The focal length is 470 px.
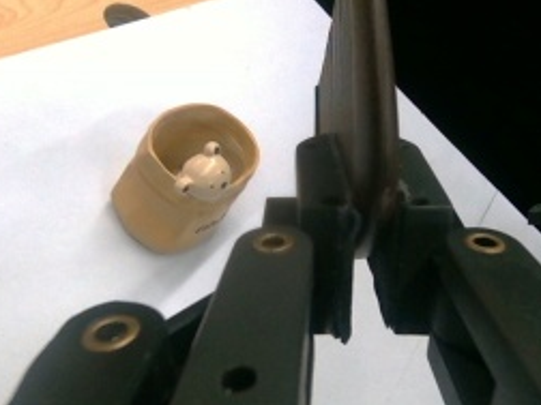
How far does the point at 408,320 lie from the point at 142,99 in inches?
14.08

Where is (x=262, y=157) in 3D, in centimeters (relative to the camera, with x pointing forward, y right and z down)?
(43.1, -0.6, -4.1)

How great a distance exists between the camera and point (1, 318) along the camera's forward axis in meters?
0.279

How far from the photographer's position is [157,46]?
44.1cm

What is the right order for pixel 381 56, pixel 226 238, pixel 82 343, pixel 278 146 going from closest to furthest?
pixel 82 343 < pixel 381 56 < pixel 226 238 < pixel 278 146

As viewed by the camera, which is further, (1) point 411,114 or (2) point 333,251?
(1) point 411,114

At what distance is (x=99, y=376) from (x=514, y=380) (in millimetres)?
51

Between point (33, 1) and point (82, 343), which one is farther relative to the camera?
point (33, 1)

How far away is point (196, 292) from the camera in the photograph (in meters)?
0.337

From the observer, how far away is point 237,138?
0.333 metres

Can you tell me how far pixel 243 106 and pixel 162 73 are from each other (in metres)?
0.078

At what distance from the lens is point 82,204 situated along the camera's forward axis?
33.4 centimetres

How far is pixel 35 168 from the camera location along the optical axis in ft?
1.095

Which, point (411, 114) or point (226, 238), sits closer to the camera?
point (226, 238)

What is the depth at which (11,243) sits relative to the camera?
0.303 m

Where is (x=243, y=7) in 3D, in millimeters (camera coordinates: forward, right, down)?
(531, -28, -217)

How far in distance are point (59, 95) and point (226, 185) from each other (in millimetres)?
179

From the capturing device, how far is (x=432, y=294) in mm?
86

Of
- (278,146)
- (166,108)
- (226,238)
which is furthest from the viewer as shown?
(278,146)

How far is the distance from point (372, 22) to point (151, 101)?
1.131 feet

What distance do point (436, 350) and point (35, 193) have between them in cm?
30.6

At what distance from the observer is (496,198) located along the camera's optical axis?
57.8 cm

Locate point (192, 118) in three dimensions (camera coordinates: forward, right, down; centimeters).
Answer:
(32.4, -5.2, -5.6)
